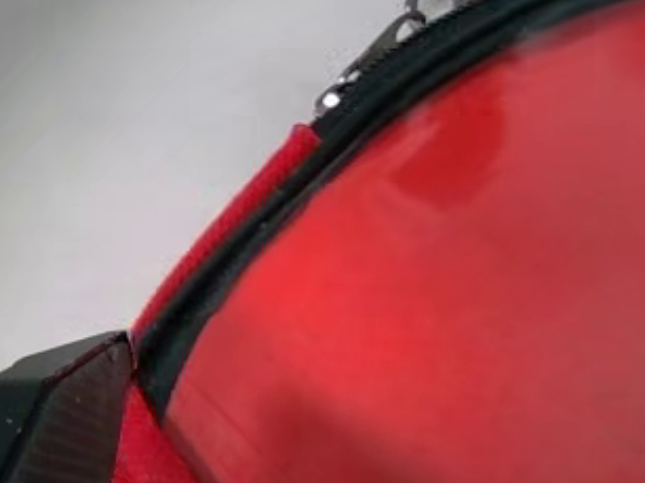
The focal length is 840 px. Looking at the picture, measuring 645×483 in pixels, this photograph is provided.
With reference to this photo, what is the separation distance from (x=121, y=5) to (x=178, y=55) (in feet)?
0.090

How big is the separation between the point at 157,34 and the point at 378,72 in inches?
3.09

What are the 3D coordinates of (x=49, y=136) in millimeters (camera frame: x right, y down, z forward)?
(-64, -24, 194)

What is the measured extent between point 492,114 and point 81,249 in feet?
0.291

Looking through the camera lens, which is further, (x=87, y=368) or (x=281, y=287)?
(x=281, y=287)

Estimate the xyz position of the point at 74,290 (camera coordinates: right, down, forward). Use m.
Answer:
(-0.051, 0.010, 0.169)

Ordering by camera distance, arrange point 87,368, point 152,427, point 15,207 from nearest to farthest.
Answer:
1. point 87,368
2. point 152,427
3. point 15,207

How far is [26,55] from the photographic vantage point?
0.211 m

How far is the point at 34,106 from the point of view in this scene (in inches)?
7.90

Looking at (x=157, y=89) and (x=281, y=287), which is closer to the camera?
(x=281, y=287)

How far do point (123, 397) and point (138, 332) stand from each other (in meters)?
0.031

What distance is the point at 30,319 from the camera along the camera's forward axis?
16.8cm

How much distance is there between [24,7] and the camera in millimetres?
221

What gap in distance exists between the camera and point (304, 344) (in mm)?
124

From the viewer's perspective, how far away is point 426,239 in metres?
0.129

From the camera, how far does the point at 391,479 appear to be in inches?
4.34

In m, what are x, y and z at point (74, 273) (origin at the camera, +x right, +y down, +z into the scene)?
(-0.051, 0.007, 0.171)

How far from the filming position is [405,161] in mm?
138

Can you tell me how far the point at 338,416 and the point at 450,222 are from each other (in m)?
0.035

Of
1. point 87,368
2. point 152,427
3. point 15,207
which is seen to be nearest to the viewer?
point 87,368

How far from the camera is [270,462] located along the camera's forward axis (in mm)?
116
